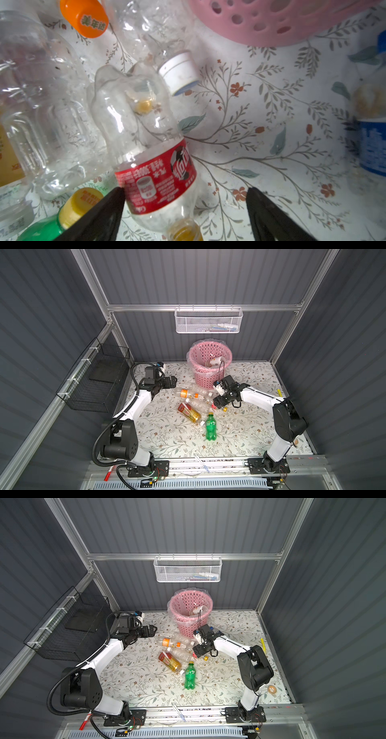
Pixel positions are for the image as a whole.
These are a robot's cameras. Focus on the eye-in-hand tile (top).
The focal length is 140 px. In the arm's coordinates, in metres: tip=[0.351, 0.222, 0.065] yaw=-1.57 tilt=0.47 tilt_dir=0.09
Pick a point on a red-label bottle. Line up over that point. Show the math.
Red-label bottle: at (159, 175)
Spot straight below the gripper: (184, 194)
Offset right in the image ≈ -0.017 m
Offset up in the image ≈ 0.015 m
Image right, in the arm's axes = (cos(yaw), sin(yaw)) = (cos(-1.57), sin(-1.57)) = (0.001, -1.000)
Image up, in the arm's axes = (-sin(yaw), cos(yaw)) = (1.000, 0.001)
Move = offset right · image right + offset up · image up = -0.017 · (0.001, -1.000) + 0.015 · (1.000, 0.001) = (0.015, 0.017) m
Target = tip + move = (0.351, 0.222) + (0.015, 0.017) = (0.366, 0.239) m
Distance to move = √(0.015² + 0.017²) = 0.023 m
Lined up before the move (within 0.02 m)? 0.023 ≥ 0.02, so no
